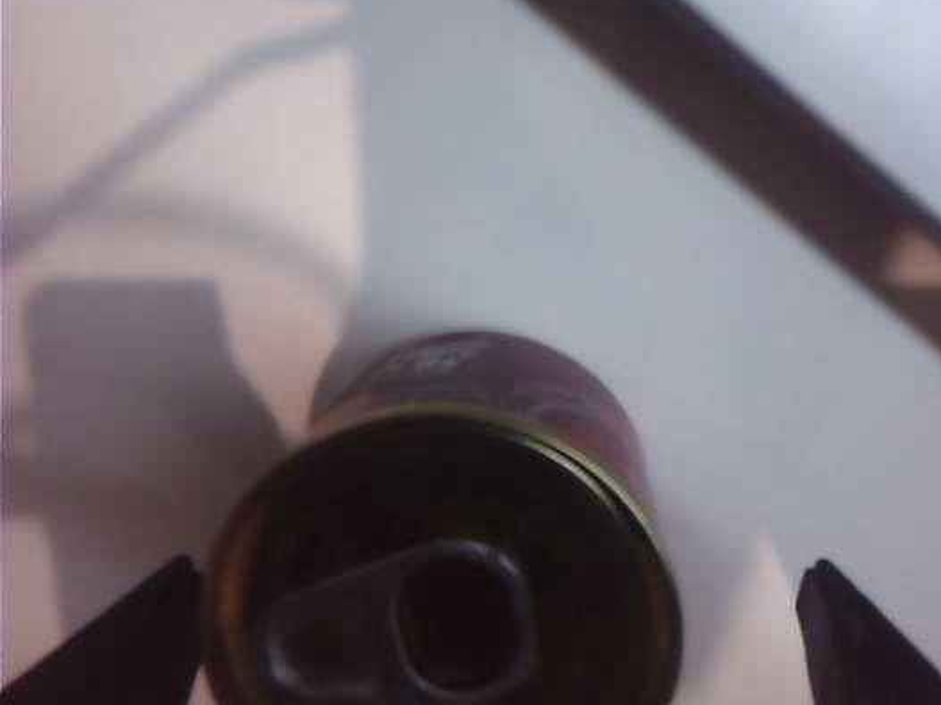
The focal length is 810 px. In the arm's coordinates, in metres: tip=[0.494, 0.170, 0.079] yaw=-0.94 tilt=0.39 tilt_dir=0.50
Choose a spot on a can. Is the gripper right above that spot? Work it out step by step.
Can: pixel (454, 545)
Going straight down, the gripper lands at: (505, 590)
Offset right in the picture ≈ -0.005 m
Offset up in the picture ≈ 0.006 m
Picture right, in the arm's axes = (cos(yaw), sin(yaw)) = (cos(-0.94), sin(-0.94)) = (0.590, -0.808)
Picture up, in the arm's axes = (-sin(yaw), cos(yaw)) = (0.808, 0.590)
Move = offset right × picture right + offset up × picture up = -0.005 × (0.590, -0.808) + 0.006 × (0.808, 0.590) = (0.002, 0.008) m
Goal = tip + move = (0.494, 0.170) + (0.002, 0.008) = (0.496, 0.178) m
Distance to move = √(0.002² + 0.008²) = 0.008 m
Lined up (within 0.02 m)? 0.008 < 0.02, so yes
